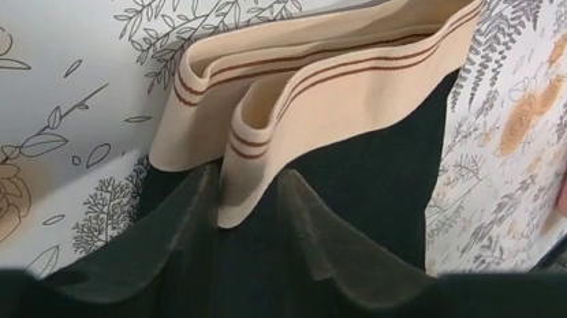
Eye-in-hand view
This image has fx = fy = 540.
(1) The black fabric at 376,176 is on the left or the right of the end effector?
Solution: right
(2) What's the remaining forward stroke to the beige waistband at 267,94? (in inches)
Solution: 0.9 inches
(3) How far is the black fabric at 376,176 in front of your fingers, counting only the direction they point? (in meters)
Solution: 0.050 meters
